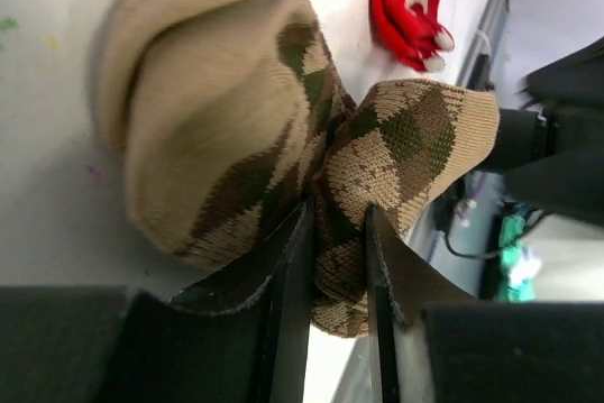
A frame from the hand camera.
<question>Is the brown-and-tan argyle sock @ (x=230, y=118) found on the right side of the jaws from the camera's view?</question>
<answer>No.</answer>
